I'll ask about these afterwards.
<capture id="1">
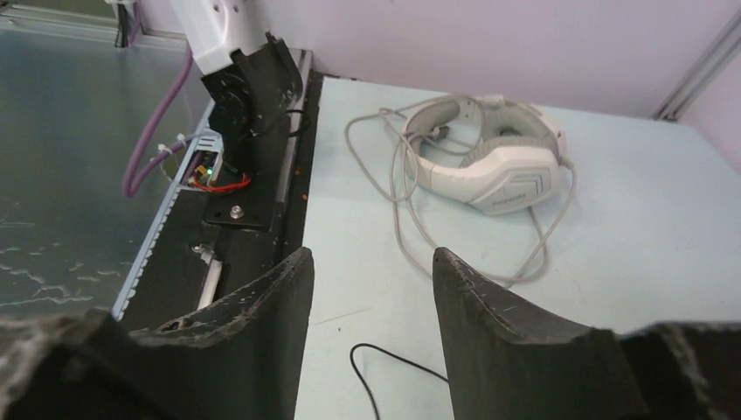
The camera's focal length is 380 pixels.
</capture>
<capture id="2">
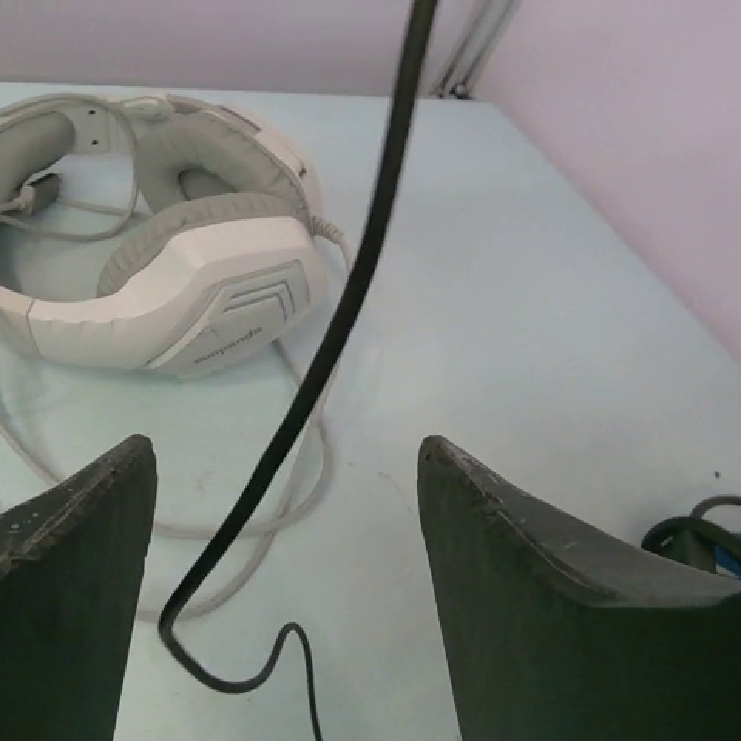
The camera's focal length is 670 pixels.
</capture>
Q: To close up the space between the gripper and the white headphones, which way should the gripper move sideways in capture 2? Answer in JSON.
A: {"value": "left"}
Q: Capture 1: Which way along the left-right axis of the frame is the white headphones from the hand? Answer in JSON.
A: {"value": "right"}
